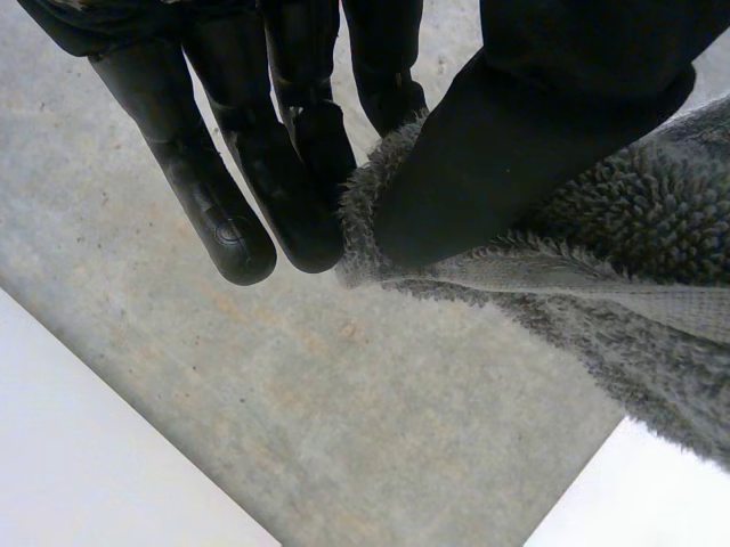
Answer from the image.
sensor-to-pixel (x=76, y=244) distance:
0.740 metres
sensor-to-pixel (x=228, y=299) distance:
0.720 metres
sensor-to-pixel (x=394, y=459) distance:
0.688 metres
